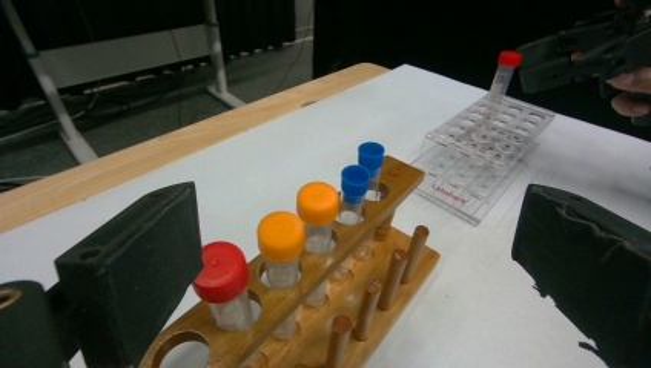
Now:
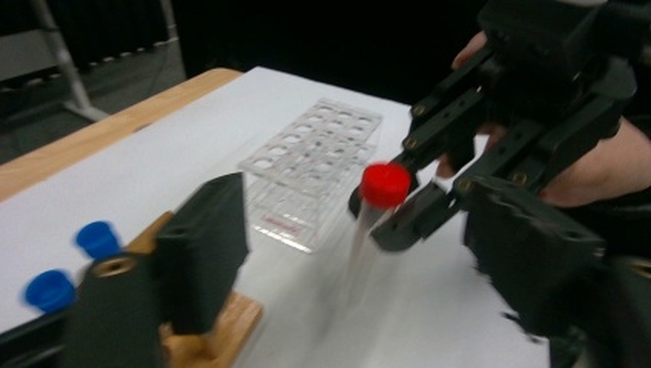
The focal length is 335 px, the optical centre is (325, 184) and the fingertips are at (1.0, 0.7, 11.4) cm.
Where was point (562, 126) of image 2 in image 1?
out of view
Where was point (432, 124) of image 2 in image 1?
out of view
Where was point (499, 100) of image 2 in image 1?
out of view
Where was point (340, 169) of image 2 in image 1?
[518, 151]
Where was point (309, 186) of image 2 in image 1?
[490, 160]
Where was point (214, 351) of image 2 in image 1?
[408, 278]
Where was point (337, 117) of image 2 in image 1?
[507, 109]
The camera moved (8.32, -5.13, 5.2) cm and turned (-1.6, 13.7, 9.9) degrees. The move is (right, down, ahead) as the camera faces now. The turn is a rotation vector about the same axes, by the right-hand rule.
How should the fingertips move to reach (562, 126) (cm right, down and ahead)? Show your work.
Same point in image 1: out of view, so can't triangulate
Depth by eye ≈ 14.4 cm
Right of the camera = (x - centre x) · depth / focal length = (562 - 325) · 14.4 / 335 = 10.2 cm
Down from the camera = (y - centre y) · depth / focal length = (126 - 184) · 14.4 / 335 = -2.5 cm
Offset = (right, down, depth) - fingertips = (10.2, -2.5, 14.4) - (1.0, 0.7, 11.4) = (9.2, -3.2, 3.0) cm
Between the fingers? no
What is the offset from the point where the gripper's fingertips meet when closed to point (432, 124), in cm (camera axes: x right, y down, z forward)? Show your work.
Same point in image 1: out of view, so can't triangulate
Depth by eye ≈ 17.9 cm
Right of the camera = (x - centre x) · depth / focal length = (432 - 325) · 17.9 / 335 = 5.7 cm
Down from the camera = (y - centre y) · depth / focal length = (124 - 184) · 17.9 / 335 = -3.2 cm
Offset = (right, down, depth) - fingertips = (5.7, -3.2, 17.9) - (1.0, 0.7, 11.4) = (4.7, -3.9, 6.5) cm
Between the fingers? no
